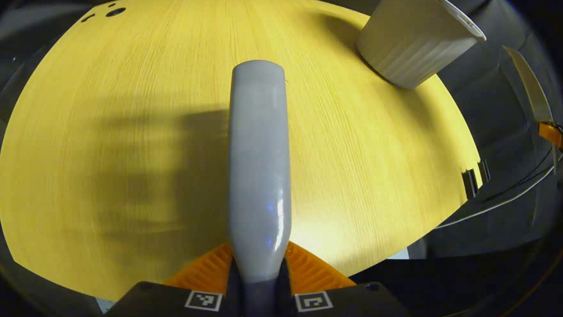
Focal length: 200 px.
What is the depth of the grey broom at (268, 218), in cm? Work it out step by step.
True size ≈ 3.1 cm
Edges: (228, 218), (291, 218)
Size in the image = 291 - 228 = 63 px
Depth = focal length × true size / size in the image = 200 × 3.1 / 63 = 9.8 cm
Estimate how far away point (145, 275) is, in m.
0.144
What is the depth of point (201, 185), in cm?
18.8
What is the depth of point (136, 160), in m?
0.185
